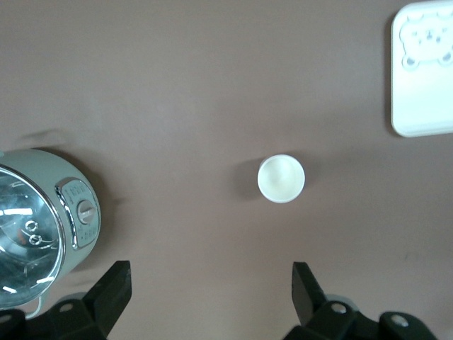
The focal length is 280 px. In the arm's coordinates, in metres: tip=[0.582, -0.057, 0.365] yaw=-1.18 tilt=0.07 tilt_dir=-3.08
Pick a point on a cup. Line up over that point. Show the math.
Cup: pixel (280, 173)
Where the gripper would land: (227, 176)
Gap right in the image ~ 0.101 m
Gap up in the image ~ 0.006 m
Image right, in the arm's axes = (cos(yaw), sin(yaw)) = (cos(-1.18), sin(-1.18)) = (0.381, -0.925)
Image up, in the arm's axes = (-sin(yaw), cos(yaw)) = (0.925, 0.381)
Move = gap right * image right + gap up * image up = 0.101 * (0.381, -0.925) + 0.006 * (0.925, 0.381) = (0.044, -0.091) m
Goal = tip + move = (0.582, -0.057) + (0.044, -0.091) = (0.626, -0.148) m
Distance to move = sqrt(0.044**2 + (-0.091)**2) = 0.101 m
Already lined up (within 0.02 m)? 0.101 >= 0.02, so no
